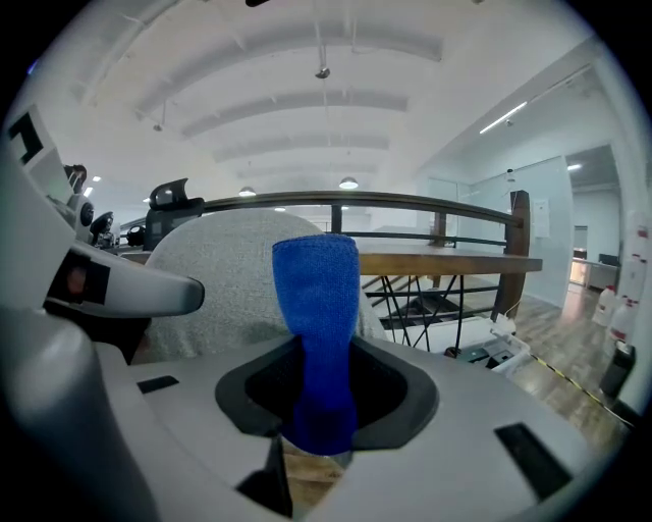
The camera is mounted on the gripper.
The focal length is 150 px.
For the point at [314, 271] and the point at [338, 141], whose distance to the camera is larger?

The point at [338, 141] is more distant.

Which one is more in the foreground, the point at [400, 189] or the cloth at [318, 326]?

the cloth at [318, 326]

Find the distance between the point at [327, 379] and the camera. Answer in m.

Maybe 0.09 m.

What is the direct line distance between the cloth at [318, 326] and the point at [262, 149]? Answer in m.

approx 5.11 m

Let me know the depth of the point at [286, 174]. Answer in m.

It's 4.94 m away.

